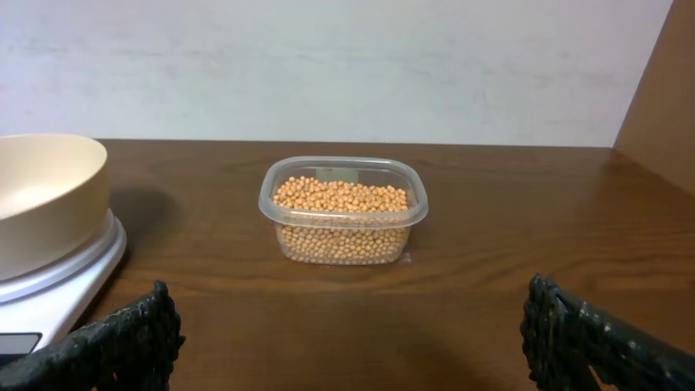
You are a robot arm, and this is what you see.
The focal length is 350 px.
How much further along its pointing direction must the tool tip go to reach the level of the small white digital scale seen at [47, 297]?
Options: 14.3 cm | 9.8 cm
14.3 cm
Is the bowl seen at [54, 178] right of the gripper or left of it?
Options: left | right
left
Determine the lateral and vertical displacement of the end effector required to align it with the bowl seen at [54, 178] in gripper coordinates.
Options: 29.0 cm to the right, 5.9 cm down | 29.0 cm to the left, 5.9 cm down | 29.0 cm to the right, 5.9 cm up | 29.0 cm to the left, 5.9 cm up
29.0 cm to the left, 5.9 cm down
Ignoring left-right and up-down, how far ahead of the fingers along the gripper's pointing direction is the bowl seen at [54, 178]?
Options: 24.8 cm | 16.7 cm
24.8 cm
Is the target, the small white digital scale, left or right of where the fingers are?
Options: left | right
left
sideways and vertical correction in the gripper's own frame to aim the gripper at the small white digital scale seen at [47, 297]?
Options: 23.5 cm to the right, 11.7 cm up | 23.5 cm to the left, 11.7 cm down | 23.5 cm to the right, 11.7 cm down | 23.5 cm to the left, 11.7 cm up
23.5 cm to the left, 11.7 cm down
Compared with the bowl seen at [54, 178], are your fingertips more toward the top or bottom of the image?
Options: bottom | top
bottom
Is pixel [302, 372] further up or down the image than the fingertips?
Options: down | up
down
